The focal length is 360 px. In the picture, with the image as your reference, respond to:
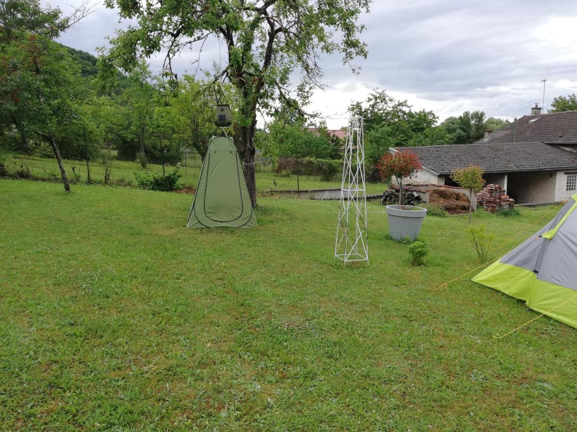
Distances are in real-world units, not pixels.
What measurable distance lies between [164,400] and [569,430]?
3.06 meters

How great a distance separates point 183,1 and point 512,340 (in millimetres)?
7803

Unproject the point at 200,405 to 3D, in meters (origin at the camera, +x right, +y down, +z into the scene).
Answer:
(-0.68, 1.48, 2.77)

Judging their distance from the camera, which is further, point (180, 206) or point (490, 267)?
point (180, 206)

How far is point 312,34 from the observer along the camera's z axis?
859 centimetres

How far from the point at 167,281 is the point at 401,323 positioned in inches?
125

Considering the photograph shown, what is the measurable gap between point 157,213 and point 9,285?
490cm

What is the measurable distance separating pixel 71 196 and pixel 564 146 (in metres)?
28.4

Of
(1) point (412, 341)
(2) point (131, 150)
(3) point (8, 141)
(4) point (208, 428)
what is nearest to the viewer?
(4) point (208, 428)

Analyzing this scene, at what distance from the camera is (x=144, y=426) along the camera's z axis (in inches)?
100

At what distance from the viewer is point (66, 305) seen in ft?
13.5

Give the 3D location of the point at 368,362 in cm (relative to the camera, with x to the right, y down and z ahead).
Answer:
(76, 139, 338)

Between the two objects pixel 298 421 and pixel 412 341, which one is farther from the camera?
pixel 412 341

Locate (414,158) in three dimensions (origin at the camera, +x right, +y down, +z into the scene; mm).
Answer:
(2783, -1278, 7836)

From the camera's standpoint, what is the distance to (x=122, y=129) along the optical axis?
84.7 ft

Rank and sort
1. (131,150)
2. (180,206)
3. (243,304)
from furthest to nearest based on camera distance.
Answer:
(131,150) → (180,206) → (243,304)

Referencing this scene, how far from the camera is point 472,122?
125ft

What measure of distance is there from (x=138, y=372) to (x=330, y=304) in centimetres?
238

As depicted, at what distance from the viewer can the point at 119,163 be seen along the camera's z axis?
23.3m

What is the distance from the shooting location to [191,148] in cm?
2306

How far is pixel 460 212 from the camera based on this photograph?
46.0 ft

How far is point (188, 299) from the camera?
14.8ft

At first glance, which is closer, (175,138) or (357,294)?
(357,294)
